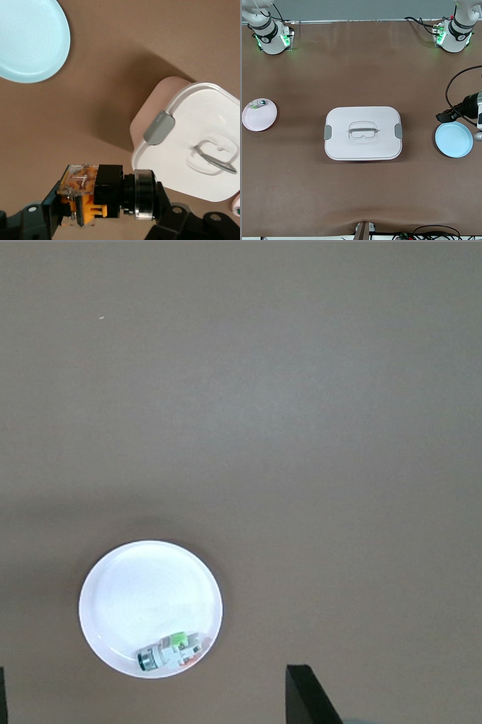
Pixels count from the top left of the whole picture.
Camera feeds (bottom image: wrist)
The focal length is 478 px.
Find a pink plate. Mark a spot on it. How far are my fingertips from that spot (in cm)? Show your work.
Where the fingertips would meet: pixel (146, 675), depth ≈ 16.4 cm
Pink plate: pixel (114, 587), depth ≈ 61.5 cm
Forward = object depth - fingertip depth = 61.5 - 16.4 = 45.1 cm
Right of the fingertips ≈ -7.0 cm
Down from the fingertips ≈ 5.1 cm
Total distance = √(forward² + right² + down²) = √(45.1² + (-7.0)² + 5.1²) = 45.9 cm
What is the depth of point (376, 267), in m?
0.57
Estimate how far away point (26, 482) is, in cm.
60.6
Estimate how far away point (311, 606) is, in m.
0.63
